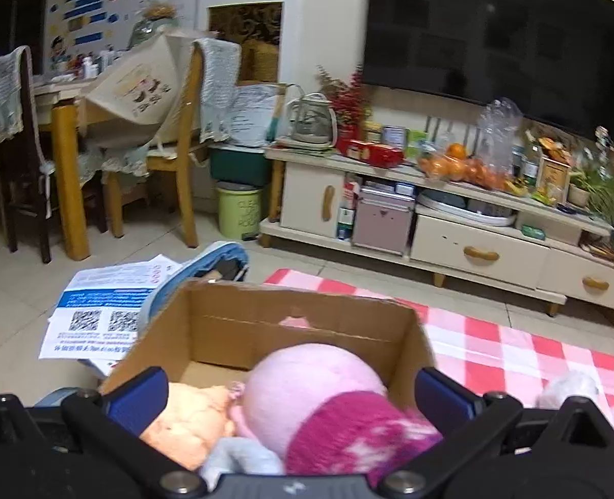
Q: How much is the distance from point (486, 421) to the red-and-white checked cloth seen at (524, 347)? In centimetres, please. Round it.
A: 42 cm
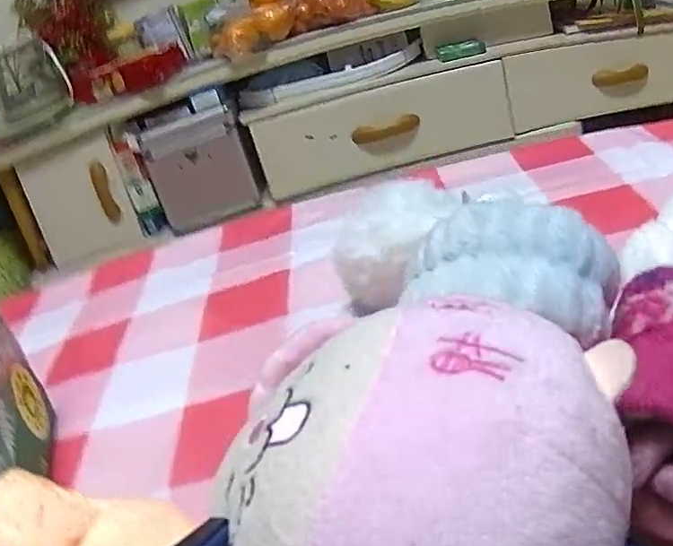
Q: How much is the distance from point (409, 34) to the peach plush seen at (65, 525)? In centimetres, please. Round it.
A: 127 cm
